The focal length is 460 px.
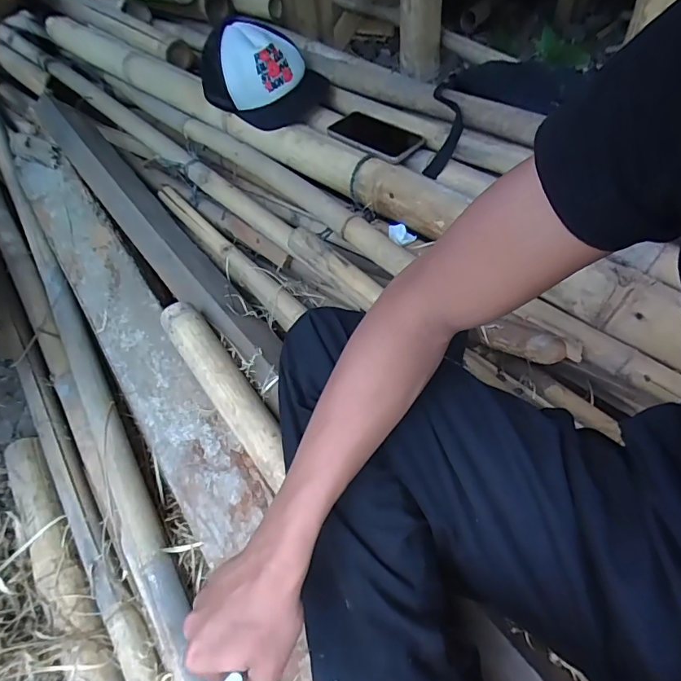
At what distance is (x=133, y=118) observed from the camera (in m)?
0.988

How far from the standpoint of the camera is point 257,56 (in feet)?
2.599

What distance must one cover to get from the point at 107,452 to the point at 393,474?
1.342 ft

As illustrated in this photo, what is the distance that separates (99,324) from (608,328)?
744 millimetres

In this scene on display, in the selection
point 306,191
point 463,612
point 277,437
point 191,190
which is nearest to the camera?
point 463,612

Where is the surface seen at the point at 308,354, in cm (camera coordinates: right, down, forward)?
(-3.1, 1.4, 43.8)

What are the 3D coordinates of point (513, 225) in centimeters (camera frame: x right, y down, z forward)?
(10.6, -7.1, 27.7)

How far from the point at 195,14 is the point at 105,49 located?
230 millimetres

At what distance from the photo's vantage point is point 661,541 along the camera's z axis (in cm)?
31.4

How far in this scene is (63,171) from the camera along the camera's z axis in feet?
2.857

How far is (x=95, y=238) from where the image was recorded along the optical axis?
0.802 m

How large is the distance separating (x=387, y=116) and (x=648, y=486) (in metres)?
0.685

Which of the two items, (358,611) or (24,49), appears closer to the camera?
(358,611)

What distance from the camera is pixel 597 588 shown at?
1.130ft

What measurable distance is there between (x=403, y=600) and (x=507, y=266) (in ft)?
0.915

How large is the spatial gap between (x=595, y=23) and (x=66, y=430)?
89.92 inches

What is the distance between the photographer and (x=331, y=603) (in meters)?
0.418

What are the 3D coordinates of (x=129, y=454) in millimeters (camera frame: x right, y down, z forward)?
(-285, 153, 625)

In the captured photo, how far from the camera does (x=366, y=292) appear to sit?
63.5 cm

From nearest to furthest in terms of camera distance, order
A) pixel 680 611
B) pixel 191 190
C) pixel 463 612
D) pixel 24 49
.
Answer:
1. pixel 680 611
2. pixel 463 612
3. pixel 191 190
4. pixel 24 49

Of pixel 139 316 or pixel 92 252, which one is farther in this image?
pixel 92 252

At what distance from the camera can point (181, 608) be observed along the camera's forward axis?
520 mm

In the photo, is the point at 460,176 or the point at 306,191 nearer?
the point at 460,176
